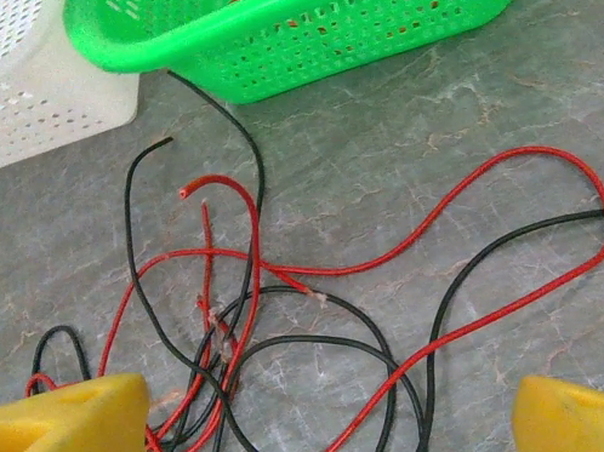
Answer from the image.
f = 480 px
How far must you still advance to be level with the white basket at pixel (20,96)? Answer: 20.1 cm
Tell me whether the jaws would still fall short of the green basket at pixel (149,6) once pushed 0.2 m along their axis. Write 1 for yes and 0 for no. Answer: 1
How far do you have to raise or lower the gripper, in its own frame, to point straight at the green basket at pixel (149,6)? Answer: 6.4 cm up
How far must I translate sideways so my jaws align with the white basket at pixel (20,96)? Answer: 17.6 cm left
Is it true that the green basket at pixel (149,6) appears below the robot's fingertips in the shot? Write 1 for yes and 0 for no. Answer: 0
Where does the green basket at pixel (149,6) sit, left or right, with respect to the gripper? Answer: left
